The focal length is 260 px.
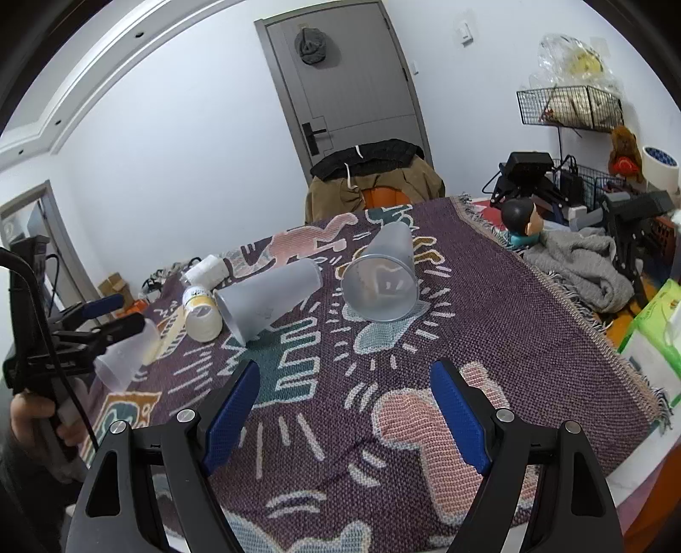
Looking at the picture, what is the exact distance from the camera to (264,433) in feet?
0.718

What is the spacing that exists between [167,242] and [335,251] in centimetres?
198.7

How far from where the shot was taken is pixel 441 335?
0.258 m

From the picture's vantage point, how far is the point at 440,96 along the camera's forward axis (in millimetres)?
1071

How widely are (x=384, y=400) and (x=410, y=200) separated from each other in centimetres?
94.7

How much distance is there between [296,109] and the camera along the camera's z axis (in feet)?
4.590

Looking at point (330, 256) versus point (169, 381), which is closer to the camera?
point (169, 381)

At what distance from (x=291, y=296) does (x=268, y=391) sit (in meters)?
0.146

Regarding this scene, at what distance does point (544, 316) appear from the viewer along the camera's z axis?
0.224m

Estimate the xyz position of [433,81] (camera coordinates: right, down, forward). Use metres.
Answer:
(0.499, -1.182, 1.048)

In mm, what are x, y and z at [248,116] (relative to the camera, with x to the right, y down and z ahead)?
(-648, -1189, 1395)

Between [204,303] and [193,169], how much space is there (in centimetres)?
174.1

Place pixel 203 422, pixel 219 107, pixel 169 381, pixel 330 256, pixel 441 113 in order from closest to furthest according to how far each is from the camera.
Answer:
pixel 203 422
pixel 169 381
pixel 330 256
pixel 441 113
pixel 219 107

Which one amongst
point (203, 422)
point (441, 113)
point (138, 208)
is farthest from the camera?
point (138, 208)

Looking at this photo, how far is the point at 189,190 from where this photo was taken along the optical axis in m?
1.616

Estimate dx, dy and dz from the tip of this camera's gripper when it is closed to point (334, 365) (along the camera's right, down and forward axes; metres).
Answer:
(-0.012, 0.041, 0.143)

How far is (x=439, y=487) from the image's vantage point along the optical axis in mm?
138

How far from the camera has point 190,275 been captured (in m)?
0.506

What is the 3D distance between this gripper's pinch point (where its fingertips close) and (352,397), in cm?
11.0

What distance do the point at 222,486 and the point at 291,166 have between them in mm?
1804

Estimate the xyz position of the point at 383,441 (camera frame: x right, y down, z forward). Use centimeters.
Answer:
(3.1, 11.7, 18.1)

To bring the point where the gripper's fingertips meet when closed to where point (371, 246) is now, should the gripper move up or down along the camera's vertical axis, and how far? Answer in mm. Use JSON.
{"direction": "up", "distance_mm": 92}

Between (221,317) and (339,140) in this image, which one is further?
(339,140)

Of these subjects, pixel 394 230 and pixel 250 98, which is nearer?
pixel 394 230

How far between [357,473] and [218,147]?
1.971 metres

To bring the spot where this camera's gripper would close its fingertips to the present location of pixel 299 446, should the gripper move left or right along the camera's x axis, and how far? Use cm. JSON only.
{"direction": "left", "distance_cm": 4.1}

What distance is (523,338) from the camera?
0.702 feet
